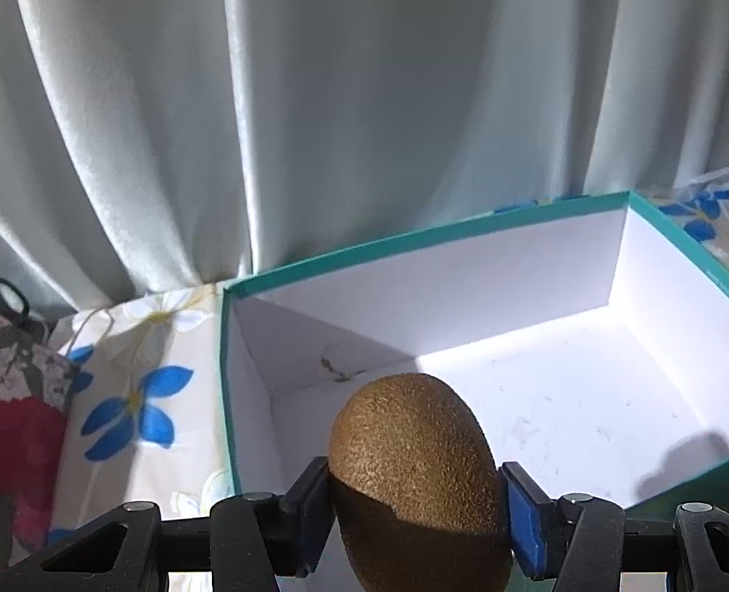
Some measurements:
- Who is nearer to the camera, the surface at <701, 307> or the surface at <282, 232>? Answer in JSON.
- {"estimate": "surface at <701, 307>"}
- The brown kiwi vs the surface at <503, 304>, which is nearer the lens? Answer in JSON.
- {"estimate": "brown kiwi"}
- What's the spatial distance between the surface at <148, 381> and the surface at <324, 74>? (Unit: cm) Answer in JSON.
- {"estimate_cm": 28.2}
